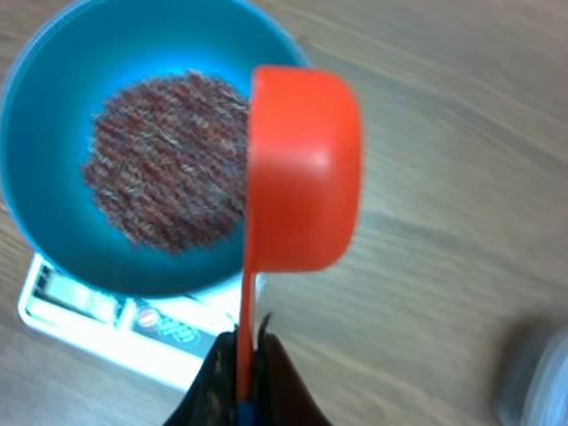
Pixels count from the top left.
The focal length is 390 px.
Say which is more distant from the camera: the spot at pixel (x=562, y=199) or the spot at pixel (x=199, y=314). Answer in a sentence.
Of the spot at pixel (x=562, y=199) and the spot at pixel (x=199, y=314), the one sitting further away is the spot at pixel (x=562, y=199).

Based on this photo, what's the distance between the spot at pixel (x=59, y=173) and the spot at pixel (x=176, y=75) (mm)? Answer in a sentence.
distance from the spot at pixel (x=59, y=173) to the spot at pixel (x=176, y=75) is roughly 97 mm

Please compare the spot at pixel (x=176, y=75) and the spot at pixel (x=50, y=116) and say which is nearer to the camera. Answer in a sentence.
Checking the spot at pixel (x=176, y=75) against the spot at pixel (x=50, y=116), the one with less depth is the spot at pixel (x=50, y=116).

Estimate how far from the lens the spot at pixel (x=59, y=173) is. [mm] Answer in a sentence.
From the viewpoint of this photo, the spot at pixel (x=59, y=173) is 223 mm away.

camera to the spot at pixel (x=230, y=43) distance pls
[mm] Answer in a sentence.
Relative to the camera, the spot at pixel (x=230, y=43) sits at a depth of 229 mm.

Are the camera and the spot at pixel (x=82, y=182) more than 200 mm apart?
Yes

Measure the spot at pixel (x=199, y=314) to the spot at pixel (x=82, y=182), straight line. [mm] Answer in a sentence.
From the spot at pixel (x=199, y=314) to the spot at pixel (x=82, y=182) it is 118 mm.

